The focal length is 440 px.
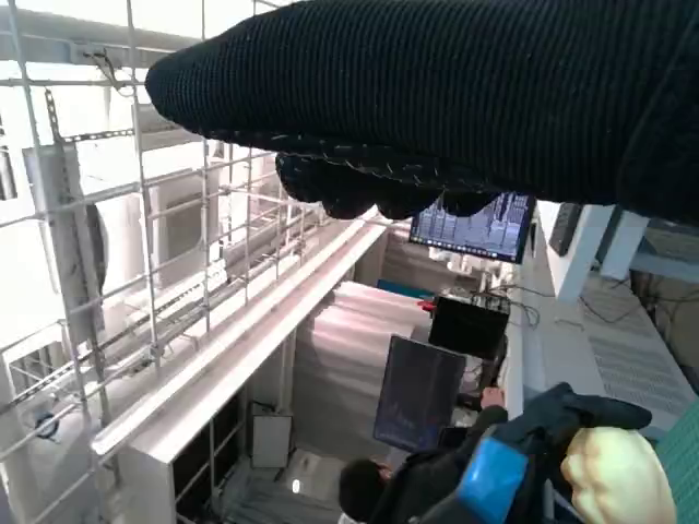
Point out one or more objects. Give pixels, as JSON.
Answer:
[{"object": "lit computer monitor", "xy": [473, 225]}, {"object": "seated person", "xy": [365, 490]}]

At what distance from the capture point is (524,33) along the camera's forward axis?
61 millimetres

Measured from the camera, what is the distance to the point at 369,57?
6.8cm

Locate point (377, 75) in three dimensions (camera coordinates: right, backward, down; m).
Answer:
(0.004, -0.068, -0.029)

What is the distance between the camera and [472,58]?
6.3 cm

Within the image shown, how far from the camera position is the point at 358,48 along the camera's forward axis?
68 mm

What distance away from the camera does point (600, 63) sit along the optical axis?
2.23 inches

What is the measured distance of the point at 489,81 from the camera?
63 mm

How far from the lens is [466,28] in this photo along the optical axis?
0.064 meters

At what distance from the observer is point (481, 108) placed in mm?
64
